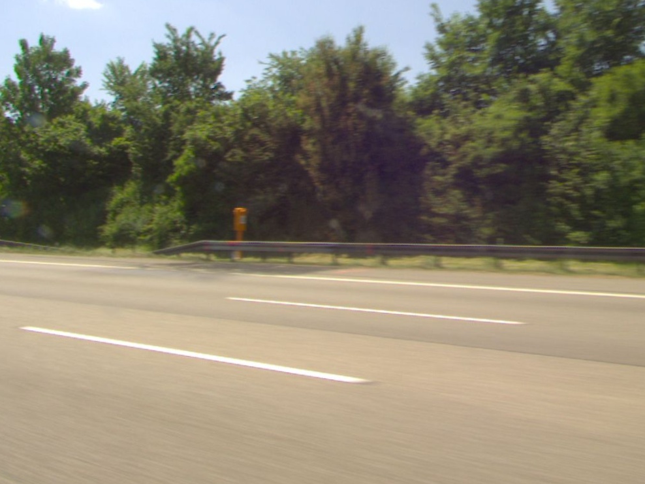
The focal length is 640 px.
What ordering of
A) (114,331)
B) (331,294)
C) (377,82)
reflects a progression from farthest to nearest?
(377,82) > (331,294) > (114,331)

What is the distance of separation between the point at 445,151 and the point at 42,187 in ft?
98.6

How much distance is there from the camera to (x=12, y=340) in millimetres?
8880

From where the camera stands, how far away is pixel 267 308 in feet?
36.9

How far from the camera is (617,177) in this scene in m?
21.0

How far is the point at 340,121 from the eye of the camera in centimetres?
2948

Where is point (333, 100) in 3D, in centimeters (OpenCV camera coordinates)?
(54, -617, 2921)

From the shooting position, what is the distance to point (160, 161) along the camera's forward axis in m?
40.0

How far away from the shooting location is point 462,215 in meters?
25.0

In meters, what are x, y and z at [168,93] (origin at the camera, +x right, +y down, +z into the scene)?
(-9.75, -9.36, 43.78)

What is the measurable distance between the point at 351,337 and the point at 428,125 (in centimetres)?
2170

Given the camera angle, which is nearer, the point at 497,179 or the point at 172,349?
the point at 172,349

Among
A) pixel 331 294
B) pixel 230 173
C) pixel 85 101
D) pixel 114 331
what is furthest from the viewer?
pixel 85 101

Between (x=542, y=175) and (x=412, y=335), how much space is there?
1765 centimetres

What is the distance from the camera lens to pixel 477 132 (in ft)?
83.4

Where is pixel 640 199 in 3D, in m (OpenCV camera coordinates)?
(10.70, -1.36, 20.24)

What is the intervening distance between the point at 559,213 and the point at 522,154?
2645mm

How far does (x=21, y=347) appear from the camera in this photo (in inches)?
329

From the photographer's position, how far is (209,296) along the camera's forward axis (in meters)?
13.2

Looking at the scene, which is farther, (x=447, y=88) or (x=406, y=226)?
(x=447, y=88)

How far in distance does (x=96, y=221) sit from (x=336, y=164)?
18.8 metres

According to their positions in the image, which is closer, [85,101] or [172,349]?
[172,349]

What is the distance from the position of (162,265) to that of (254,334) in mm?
14325
